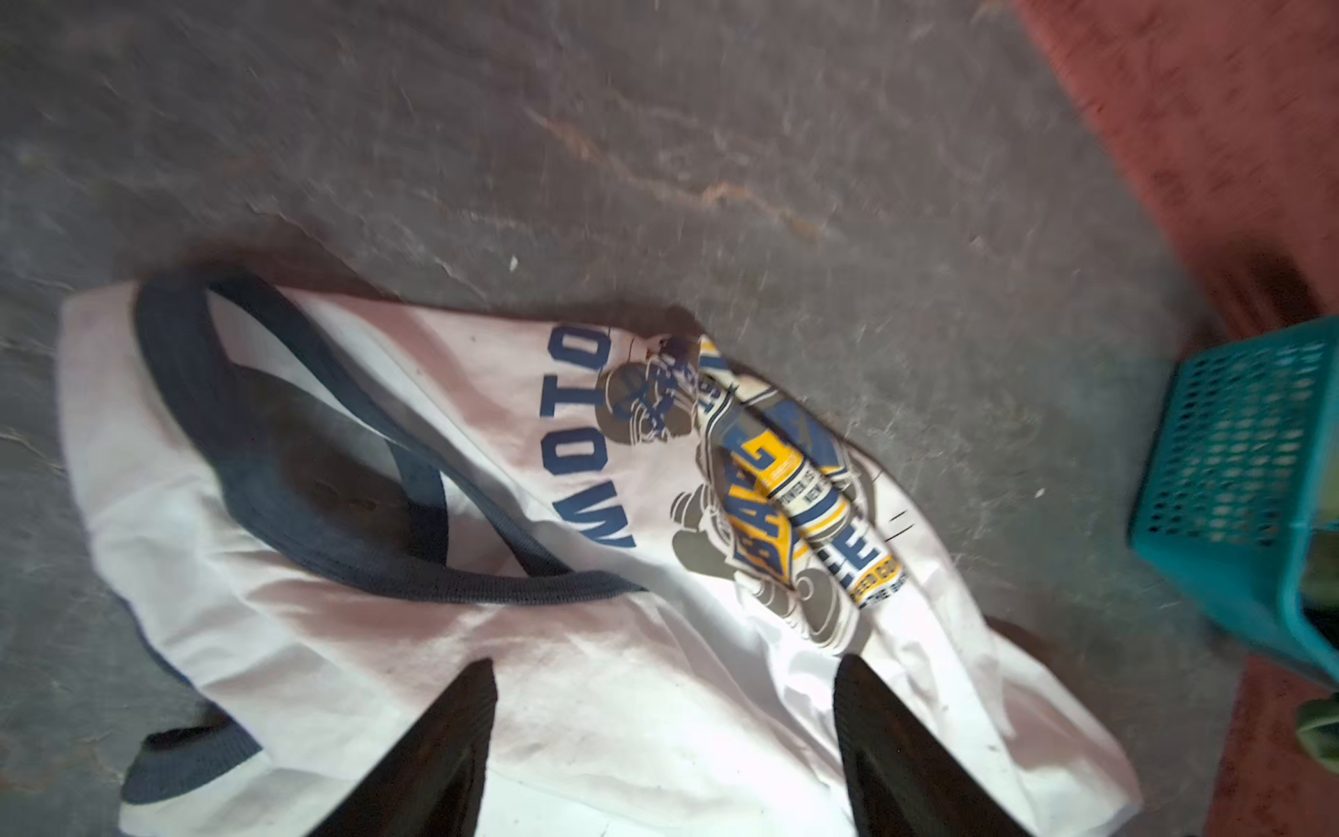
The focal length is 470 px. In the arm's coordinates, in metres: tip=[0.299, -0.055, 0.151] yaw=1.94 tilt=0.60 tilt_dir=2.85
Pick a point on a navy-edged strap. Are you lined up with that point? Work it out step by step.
Navy-edged strap: at (192, 373)
Where the gripper would land, going straight down: (552, 539)
Gap right in the picture ≈ -0.109 m
Gap up in the picture ≈ 0.062 m
Picture right, in the arm's axes = (cos(yaw), sin(yaw)) = (cos(1.94), sin(1.94)) = (-0.361, 0.933)
Picture up, in the arm's axes = (-sin(yaw), cos(yaw)) = (-0.933, -0.361)
Move = gap right × picture right + gap up × picture up = -0.109 × (-0.361, 0.933) + 0.062 × (-0.933, -0.361) = (-0.018, -0.124) m
Target = tip + move = (0.299, -0.055) + (-0.018, -0.124) = (0.281, -0.179) m
Length of the move = √((-0.018)² + (-0.124)²) = 0.125 m
Lined up (within 0.02 m)? 0.125 ≥ 0.02, so no
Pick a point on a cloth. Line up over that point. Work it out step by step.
Cloth: at (681, 547)
Where the gripper would land, going straight down: (552, 539)
Gap right in the picture ≈ 0.052 m
Gap up in the picture ≈ -0.004 m
Picture right, in the arm's axes = (cos(yaw), sin(yaw)) = (cos(1.94), sin(1.94)) = (-0.361, 0.933)
Picture up, in the arm's axes = (-sin(yaw), cos(yaw)) = (-0.933, -0.361)
Move = gap right × picture right + gap up × picture up = 0.052 × (-0.361, 0.933) + (-0.004) × (-0.933, -0.361) = (-0.015, 0.050) m
Target = tip + move = (0.299, -0.055) + (-0.015, 0.050) = (0.284, -0.005) m
Length of the move = √((-0.015)² + 0.050²) = 0.052 m
Lined up before moving (within 0.02 m)? 0.052 ≥ 0.02, so no
